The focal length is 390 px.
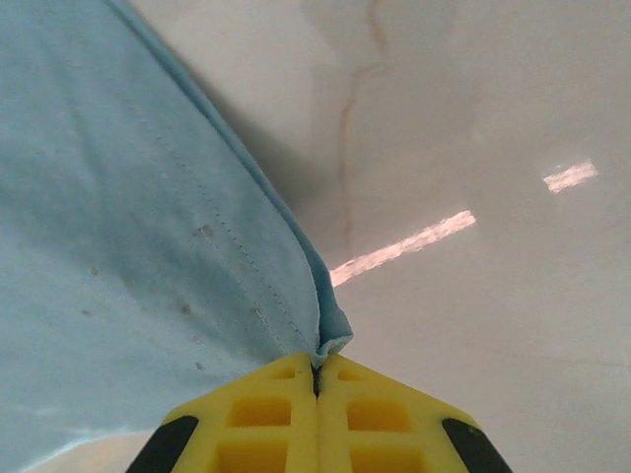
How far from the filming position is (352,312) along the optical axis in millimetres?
147

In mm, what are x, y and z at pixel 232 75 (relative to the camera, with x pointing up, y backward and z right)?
(45, -109, -23)

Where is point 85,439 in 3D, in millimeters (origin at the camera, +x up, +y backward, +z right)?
(-111, -209, -124)

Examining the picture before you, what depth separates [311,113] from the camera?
111mm

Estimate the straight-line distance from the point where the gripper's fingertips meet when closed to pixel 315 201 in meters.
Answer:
0.055

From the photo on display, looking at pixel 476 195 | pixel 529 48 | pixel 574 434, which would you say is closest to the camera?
pixel 529 48

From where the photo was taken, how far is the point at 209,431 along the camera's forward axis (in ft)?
0.195

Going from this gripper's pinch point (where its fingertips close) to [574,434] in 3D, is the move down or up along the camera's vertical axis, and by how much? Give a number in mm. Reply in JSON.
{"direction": "down", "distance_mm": 50}

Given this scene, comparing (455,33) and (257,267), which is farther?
(257,267)

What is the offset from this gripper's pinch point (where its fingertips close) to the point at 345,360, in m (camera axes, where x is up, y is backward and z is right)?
(0.006, 0.006, 0.006)

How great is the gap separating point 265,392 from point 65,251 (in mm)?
112

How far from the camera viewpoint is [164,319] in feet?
0.485

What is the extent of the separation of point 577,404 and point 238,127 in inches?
6.53

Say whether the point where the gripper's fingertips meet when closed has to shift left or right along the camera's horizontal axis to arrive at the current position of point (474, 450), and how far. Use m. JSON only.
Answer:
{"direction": "right", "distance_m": 0.022}

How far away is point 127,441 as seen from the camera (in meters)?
0.224

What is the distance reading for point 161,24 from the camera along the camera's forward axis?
0.105 metres

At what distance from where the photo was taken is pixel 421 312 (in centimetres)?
14.1

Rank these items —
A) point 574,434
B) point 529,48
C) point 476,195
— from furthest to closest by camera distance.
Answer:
point 574,434 > point 476,195 > point 529,48

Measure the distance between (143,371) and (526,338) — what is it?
0.158 meters

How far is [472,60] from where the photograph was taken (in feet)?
0.318

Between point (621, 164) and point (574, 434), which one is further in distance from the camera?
point (574, 434)

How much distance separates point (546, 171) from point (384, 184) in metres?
0.045

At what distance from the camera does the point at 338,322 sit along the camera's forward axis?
0.373 ft

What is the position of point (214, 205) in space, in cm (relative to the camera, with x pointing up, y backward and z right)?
(1.0, -12.8, -3.3)

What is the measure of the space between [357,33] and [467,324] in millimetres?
105

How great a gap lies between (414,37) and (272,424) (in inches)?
3.71

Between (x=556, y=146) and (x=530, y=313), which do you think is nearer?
(x=556, y=146)
